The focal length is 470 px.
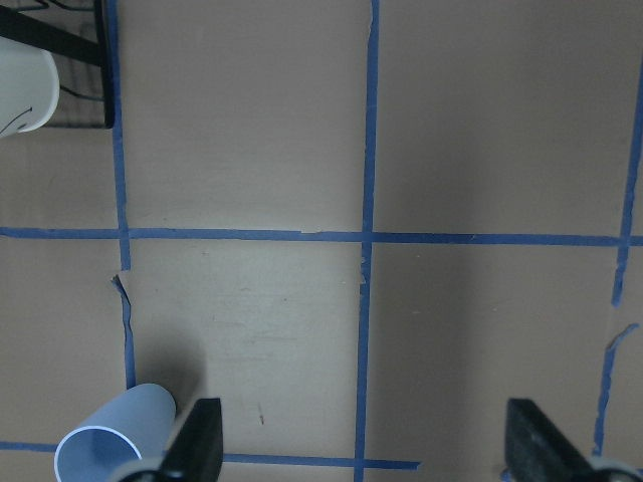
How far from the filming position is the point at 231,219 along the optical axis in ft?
1.49

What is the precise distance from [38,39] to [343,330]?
13.82 inches

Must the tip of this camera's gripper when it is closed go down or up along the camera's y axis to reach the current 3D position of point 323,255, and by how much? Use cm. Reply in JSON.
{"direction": "up", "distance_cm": 4.5}

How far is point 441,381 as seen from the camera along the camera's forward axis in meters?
0.47

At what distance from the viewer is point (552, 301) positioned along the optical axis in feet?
1.48

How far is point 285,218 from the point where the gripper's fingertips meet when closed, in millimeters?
307

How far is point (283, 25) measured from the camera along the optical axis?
0.42 m

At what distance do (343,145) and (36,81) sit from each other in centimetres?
25.2

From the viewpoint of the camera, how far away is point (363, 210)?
0.45m

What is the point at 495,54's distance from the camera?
41.8cm

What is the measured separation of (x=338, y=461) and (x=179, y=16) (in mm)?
466

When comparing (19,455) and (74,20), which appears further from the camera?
(19,455)

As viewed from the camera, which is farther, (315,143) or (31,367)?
(31,367)

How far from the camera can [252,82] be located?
17.04 inches

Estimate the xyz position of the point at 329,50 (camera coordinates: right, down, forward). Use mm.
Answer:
(4, -175, 425)

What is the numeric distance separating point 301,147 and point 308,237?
0.09m

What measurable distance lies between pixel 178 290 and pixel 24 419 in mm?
230

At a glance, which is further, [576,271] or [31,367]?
[31,367]

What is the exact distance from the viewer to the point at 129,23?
43.0cm

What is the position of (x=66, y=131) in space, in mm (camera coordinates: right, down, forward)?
(-248, -108, 449)

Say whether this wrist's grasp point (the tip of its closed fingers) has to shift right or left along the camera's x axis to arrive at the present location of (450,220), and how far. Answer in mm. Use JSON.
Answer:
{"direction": "right", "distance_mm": 108}

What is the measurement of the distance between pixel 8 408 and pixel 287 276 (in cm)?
34.0

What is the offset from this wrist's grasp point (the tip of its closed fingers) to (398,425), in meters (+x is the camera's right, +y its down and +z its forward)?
(0.064, 0.131, 0.319)

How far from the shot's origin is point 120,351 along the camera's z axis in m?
0.48

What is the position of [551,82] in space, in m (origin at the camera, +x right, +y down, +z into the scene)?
(0.204, -0.144, 0.419)
